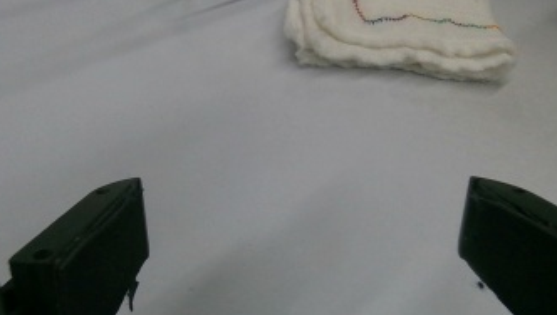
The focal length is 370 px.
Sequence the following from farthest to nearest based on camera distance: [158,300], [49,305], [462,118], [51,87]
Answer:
1. [462,118]
2. [51,87]
3. [158,300]
4. [49,305]

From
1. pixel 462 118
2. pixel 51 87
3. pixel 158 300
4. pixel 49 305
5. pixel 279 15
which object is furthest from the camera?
pixel 279 15

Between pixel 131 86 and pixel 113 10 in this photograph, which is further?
pixel 113 10

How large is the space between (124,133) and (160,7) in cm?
10.6

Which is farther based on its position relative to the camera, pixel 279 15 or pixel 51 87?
pixel 279 15

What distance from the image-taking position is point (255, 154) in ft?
0.563

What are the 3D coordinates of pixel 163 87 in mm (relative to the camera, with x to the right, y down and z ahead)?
(-61, -36, 190)

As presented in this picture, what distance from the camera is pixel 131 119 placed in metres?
0.175

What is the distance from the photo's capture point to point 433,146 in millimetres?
191

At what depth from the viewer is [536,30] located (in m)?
0.276

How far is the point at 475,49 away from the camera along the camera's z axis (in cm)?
22.0

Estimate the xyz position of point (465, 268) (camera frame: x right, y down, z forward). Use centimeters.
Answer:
(7.7, 4.6, 15.1)

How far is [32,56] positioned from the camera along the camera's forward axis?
0.192 m

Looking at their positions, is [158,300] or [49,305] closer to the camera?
[49,305]

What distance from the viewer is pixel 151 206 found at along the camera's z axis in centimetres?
14.8

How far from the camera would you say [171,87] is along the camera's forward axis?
191 millimetres

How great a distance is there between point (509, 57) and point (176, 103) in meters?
0.192

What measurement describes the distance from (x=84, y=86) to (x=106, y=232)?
13.9 centimetres

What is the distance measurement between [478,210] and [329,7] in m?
0.184

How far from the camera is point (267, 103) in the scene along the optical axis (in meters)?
0.194

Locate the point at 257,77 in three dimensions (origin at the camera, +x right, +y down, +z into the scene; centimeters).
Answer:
(-1.2, -4.4, 20.5)

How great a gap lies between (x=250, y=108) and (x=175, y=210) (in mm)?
69

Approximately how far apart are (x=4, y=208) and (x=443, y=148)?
0.203m
